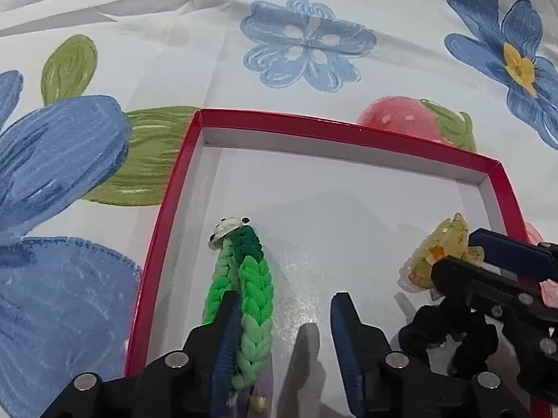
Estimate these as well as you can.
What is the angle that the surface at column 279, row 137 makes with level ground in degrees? 63
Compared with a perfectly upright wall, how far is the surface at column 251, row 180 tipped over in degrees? 85
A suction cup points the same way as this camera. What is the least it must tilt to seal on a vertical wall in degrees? 60
